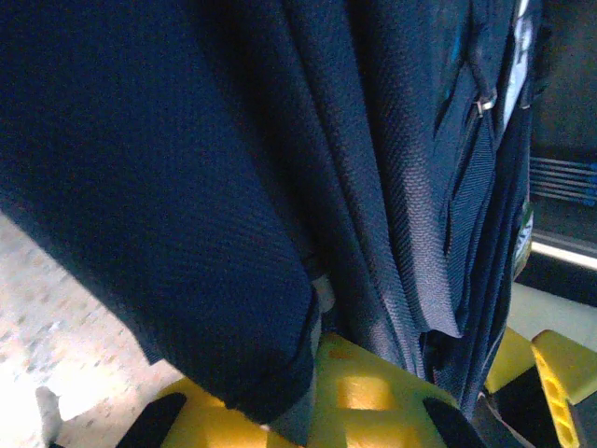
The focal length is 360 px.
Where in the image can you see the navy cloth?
(234, 187)

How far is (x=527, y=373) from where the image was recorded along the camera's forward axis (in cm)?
29.4

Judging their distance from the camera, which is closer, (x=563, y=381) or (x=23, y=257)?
(x=23, y=257)

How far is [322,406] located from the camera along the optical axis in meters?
0.061

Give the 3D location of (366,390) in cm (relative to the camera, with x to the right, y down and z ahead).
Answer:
(1.3, 3.3, 7.1)

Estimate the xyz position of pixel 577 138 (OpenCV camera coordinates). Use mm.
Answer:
(421, -128, 541)

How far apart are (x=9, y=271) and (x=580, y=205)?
834 mm

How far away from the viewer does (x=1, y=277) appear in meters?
0.112

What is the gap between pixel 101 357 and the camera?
0.145m

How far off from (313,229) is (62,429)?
0.135 meters

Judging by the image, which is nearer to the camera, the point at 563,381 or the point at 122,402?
the point at 122,402

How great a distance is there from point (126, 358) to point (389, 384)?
0.127 metres

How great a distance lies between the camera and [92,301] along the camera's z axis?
136mm

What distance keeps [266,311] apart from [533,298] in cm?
62.0

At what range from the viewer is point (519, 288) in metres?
0.572

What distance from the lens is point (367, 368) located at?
0.073m

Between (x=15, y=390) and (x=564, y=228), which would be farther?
(x=564, y=228)

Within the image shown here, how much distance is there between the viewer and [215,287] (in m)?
0.060
